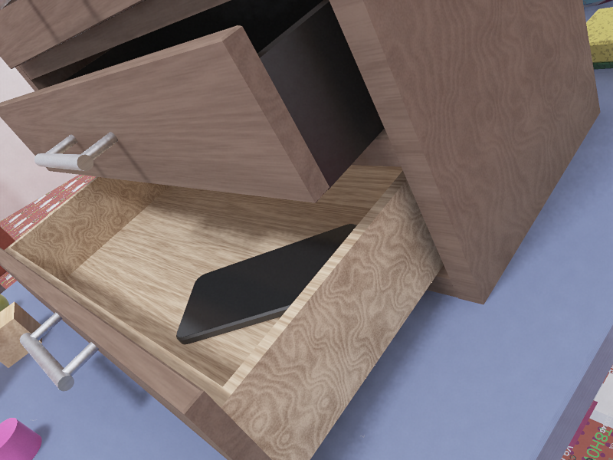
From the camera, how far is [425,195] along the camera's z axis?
270 millimetres

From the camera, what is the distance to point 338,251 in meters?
0.27

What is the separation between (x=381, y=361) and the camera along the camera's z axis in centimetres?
31.2

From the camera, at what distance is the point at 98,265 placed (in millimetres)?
577

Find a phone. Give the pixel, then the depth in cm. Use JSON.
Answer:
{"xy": [256, 287], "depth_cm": 38.4}

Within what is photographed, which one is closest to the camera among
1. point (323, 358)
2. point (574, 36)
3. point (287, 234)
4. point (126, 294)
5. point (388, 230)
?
point (323, 358)

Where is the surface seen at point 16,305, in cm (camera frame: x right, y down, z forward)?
(-32.2, 8.4, 55.2)

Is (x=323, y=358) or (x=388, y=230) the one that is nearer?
(x=323, y=358)

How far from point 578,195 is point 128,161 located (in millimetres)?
323

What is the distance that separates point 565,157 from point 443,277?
0.459 ft

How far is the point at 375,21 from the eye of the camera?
0.21m

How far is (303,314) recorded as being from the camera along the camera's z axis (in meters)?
0.25

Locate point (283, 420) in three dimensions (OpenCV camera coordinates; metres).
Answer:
(-0.011, 0.094, 0.246)

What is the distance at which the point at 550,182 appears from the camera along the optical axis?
1.157 feet

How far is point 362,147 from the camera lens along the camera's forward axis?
26.0 cm

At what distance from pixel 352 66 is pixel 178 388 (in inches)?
6.82

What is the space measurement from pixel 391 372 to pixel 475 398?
0.05 m

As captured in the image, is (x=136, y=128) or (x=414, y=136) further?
(x=136, y=128)

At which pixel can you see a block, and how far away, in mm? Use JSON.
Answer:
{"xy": [12, 332], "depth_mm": 524}
